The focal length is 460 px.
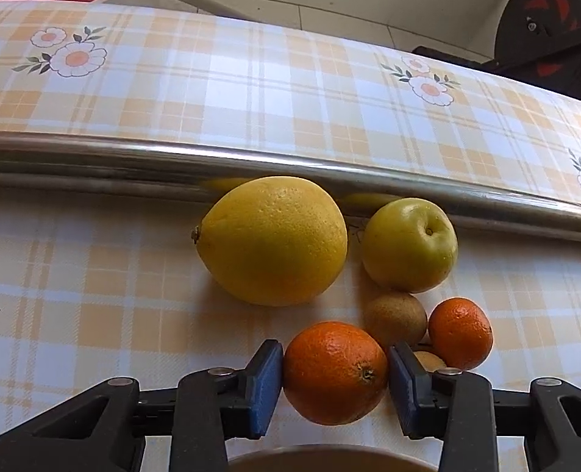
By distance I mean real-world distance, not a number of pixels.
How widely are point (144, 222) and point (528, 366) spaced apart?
22.2cm

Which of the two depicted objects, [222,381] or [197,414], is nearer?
[197,414]

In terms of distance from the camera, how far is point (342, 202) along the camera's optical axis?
0.231 metres

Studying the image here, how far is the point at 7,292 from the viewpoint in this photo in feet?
0.584

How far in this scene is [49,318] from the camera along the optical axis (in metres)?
0.178

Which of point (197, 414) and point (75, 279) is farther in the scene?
point (75, 279)

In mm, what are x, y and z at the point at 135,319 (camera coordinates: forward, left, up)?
(190, 69, -36)

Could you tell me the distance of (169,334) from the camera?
7.51 inches

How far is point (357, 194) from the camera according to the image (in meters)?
0.230

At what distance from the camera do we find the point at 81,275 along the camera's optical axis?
7.60 inches

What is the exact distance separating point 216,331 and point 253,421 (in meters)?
0.103

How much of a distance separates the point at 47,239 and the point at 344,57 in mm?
257

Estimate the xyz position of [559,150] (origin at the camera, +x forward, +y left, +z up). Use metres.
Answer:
(0.357, -0.242, 0.079)

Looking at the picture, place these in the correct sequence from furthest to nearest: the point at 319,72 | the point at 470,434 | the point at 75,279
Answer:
the point at 319,72
the point at 75,279
the point at 470,434

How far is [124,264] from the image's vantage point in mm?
202

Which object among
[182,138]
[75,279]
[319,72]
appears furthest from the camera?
[319,72]

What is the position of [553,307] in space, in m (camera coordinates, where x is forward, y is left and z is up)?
(0.254, -0.166, -0.046)

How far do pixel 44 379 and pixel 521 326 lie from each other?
25.0 cm

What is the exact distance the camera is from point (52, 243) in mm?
197

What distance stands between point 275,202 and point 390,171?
0.085 meters

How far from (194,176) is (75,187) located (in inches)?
2.34

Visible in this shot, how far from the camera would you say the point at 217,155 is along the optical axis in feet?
0.697

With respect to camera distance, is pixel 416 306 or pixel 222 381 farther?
pixel 416 306
